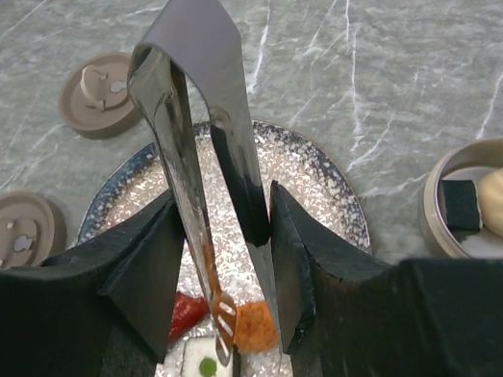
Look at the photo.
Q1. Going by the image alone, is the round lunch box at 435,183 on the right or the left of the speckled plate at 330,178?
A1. right

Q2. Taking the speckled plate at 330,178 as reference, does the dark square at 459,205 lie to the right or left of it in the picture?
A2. right

